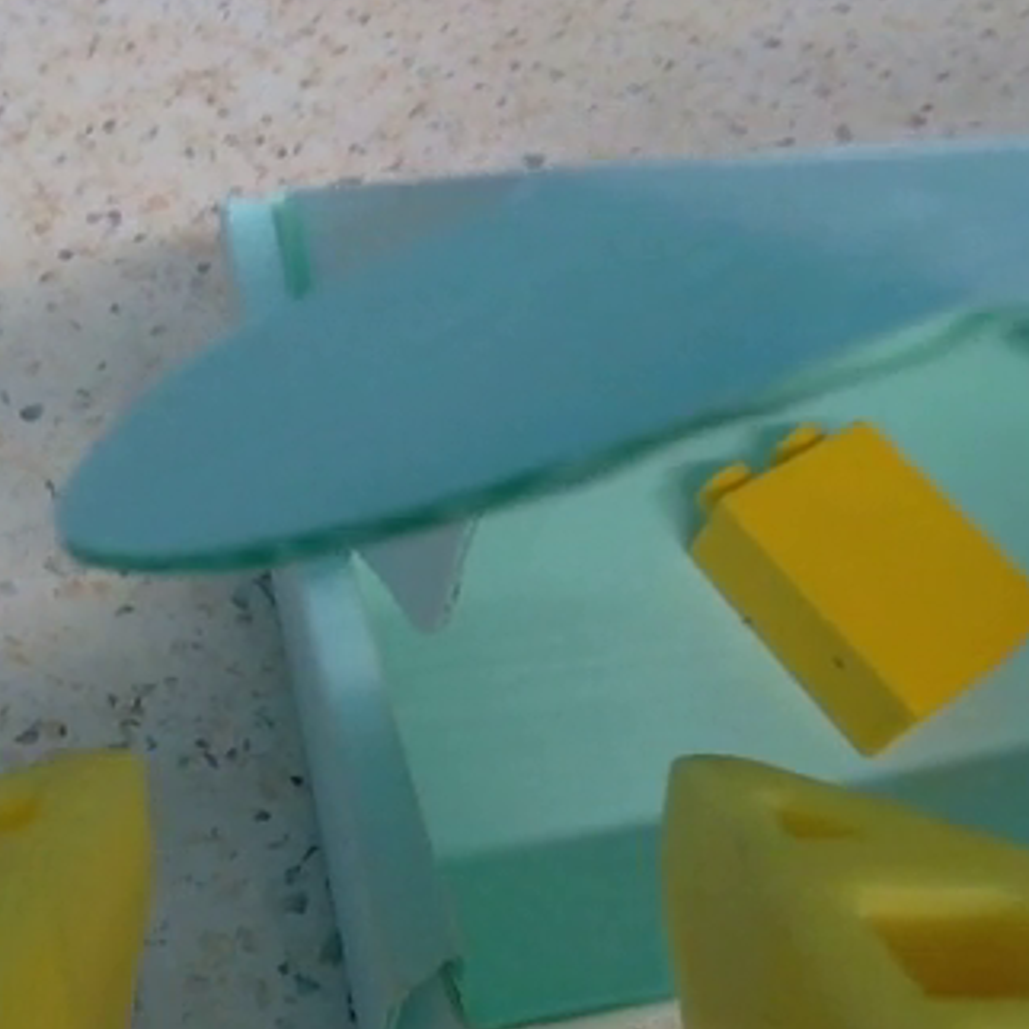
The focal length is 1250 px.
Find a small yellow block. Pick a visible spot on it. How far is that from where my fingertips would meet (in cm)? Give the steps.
Where the fingertips would meet: at (403, 819), depth ≈ 9.3 cm
Small yellow block: at (867, 580), depth ≈ 17.5 cm
Forward = object depth - fingertip depth = 17.5 - 9.3 = 8.2 cm
Right of the fingertips ≈ 6.6 cm
Down from the fingertips ≈ -0.4 cm
Distance = sqrt(forward^2 + right^2 + down^2) = sqrt(8.2^2 + 6.6^2 + (-0.4)^2) = 10.5 cm
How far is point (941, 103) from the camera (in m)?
0.278
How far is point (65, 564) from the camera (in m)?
0.175
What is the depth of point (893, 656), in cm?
16.8
